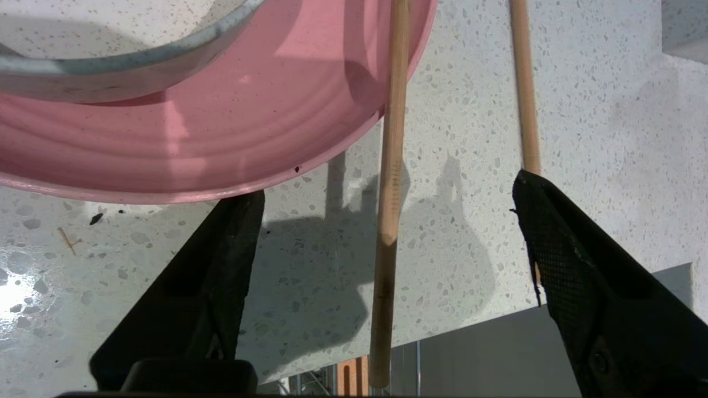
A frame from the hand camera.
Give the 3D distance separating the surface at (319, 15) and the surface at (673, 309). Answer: 14.1 centimetres.
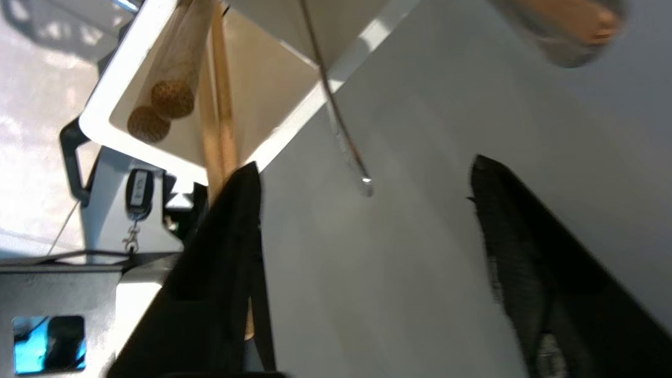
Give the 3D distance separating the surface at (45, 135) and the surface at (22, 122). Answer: 4.3 centimetres.
